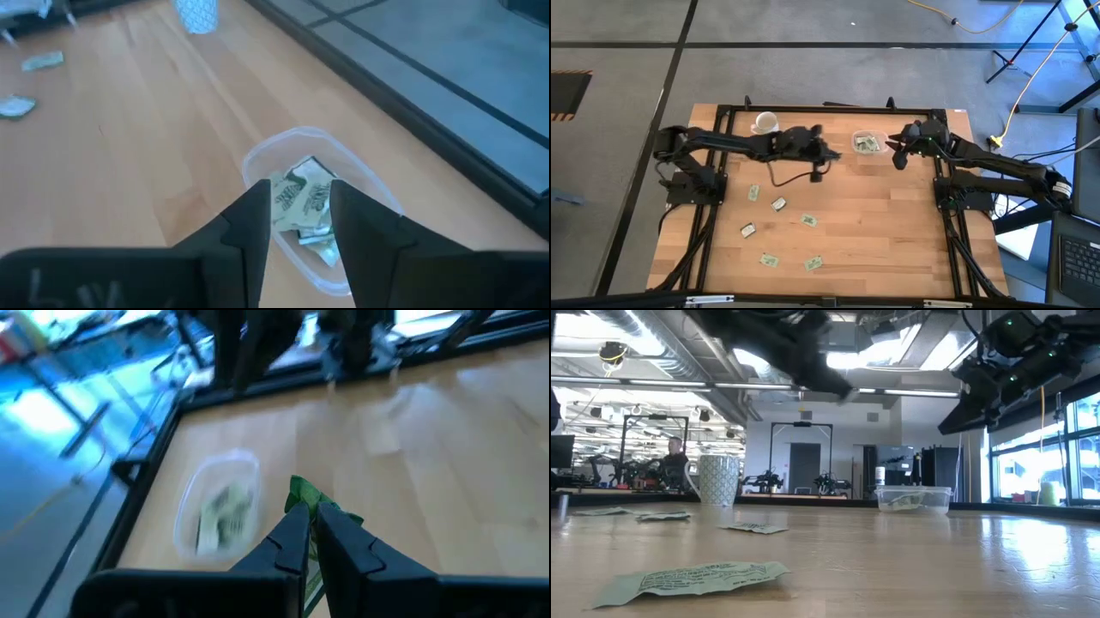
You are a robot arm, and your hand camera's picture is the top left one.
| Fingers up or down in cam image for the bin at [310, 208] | down |
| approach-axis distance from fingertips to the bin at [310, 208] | 4.3 in |
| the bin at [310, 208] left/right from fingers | right: 0.7 in |
